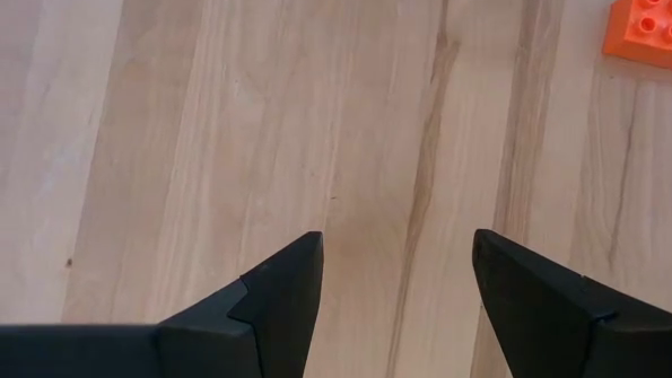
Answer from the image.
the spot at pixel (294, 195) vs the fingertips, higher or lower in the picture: higher
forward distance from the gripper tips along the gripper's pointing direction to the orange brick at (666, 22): 116 millimeters
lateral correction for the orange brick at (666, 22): right 151 millimeters
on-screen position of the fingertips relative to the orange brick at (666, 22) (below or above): below
